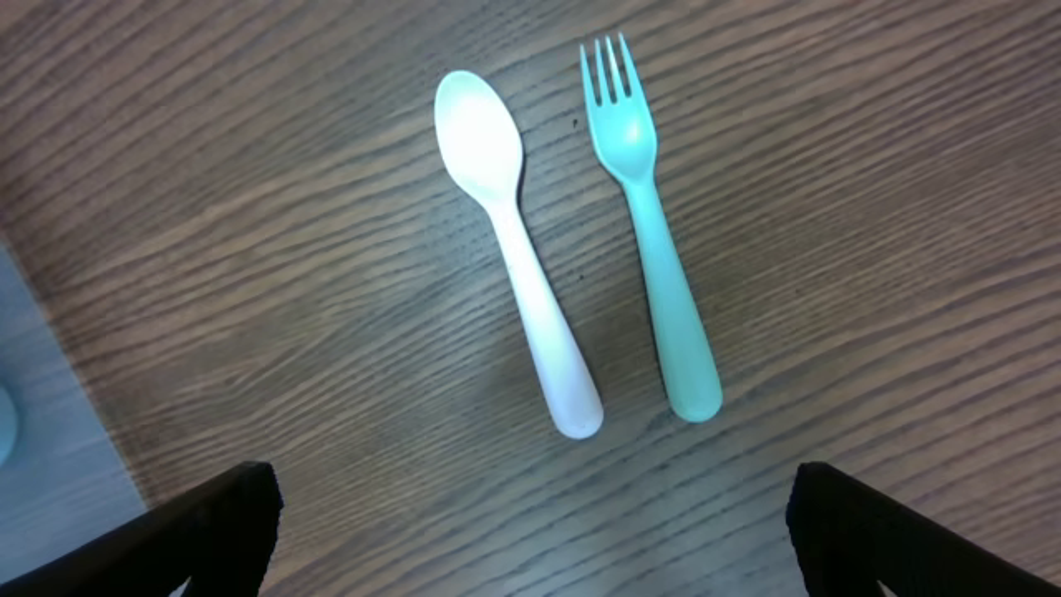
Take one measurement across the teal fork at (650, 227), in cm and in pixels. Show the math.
Real size ≈ 16.3 cm
Opposite edges: (595, 40), (707, 419)
Apparent size = √((707 − 595)² + (419 − 40)²) = 395 px
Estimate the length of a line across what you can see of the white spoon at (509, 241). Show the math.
Real size ≈ 15.8 cm
Opposite edges: (458, 72), (568, 437)
Apparent size = √((568 − 458)² + (437 − 72)²) = 381 px
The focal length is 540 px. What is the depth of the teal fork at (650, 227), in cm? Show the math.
Depth = focal length × real size / apparent size = 540 × 16.3 / 395 = 22.3 cm
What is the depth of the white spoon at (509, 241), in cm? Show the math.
Depth = focal length × real size / apparent size = 540 × 15.8 / 381 = 22.4 cm
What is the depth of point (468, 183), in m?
0.221
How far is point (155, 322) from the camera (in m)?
0.247
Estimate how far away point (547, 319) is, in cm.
22.5
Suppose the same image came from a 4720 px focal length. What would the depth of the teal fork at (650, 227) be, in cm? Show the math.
Depth = focal length × real size / apparent size = 4720 × 16.3 / 395 = 194.8 cm
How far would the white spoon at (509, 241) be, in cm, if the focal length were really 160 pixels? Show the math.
Depth = focal length × real size / apparent size = 160 × 15.8 / 381 = 6.6 cm
